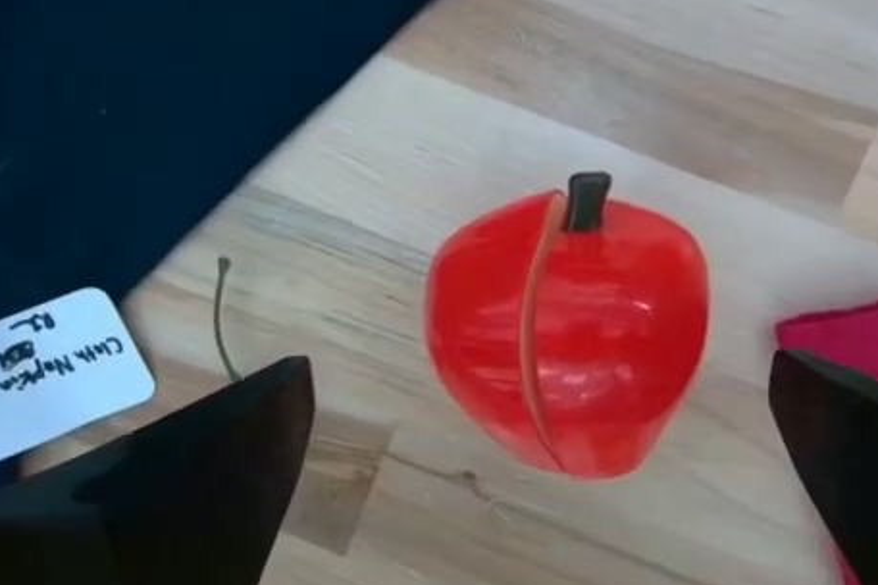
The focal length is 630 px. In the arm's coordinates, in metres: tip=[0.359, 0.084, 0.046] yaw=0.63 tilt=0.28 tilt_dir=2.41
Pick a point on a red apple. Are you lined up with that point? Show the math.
Red apple: pixel (567, 341)
Where the gripper would land: (539, 377)
Error right in the picture ≈ 0.005 m
Error up in the picture ≈ 0.006 m
Picture right, in the arm's axes = (cos(yaw), sin(yaw)) = (cos(0.63), sin(0.63)) = (0.808, 0.589)
Picture up, in the arm's axes = (-sin(yaw), cos(yaw)) = (-0.589, 0.808)
Move = error right · picture right + error up · picture up = 0.005 · (0.808, 0.589) + 0.006 · (-0.589, 0.808) = (0.001, 0.008) m
New position = tip + move = (0.359, 0.084) + (0.001, 0.008) = (0.360, 0.092) m
Length of the move = √(0.001² + 0.008²) = 0.008 m
Lined up (within 0.02 m)? 0.008 < 0.02, so yes
